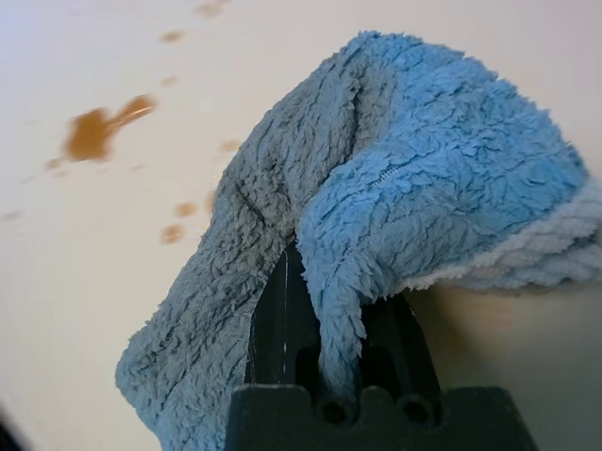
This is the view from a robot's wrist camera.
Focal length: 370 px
[INFO] lens-to-point at (414, 65) distance: 102mm
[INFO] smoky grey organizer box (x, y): not in view
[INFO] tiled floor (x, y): no tiled floor visible
[INFO] the rag at (395, 178) depth: 85mm
